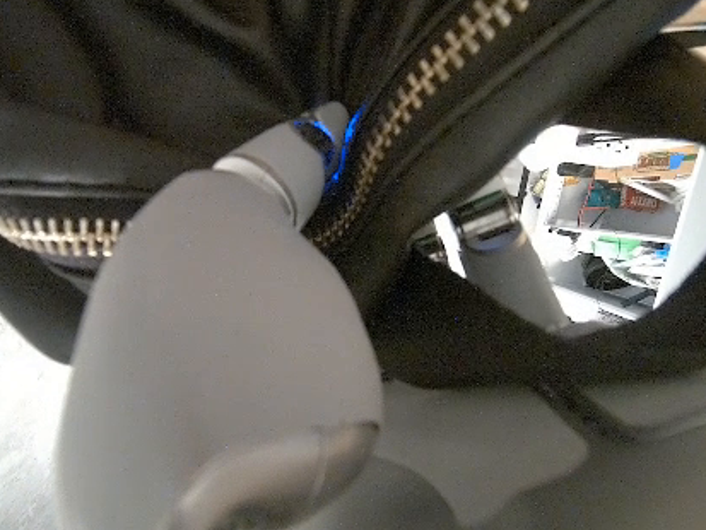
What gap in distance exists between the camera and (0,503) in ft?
3.576

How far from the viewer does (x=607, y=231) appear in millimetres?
2084

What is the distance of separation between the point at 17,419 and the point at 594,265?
2725 mm

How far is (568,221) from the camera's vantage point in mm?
2336

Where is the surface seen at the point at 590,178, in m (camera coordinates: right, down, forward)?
(1.336, -0.444, 2.358)

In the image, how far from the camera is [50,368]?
4.132ft

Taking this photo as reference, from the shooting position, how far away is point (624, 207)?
222.1 centimetres

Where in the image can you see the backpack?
(276,100)

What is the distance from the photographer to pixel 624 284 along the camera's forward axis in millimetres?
2232

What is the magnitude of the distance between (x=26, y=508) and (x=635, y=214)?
9.665 feet

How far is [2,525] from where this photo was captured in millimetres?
1103

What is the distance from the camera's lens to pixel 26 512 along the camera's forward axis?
1202 millimetres

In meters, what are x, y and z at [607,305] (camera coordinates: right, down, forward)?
(1.310, 0.201, 2.129)
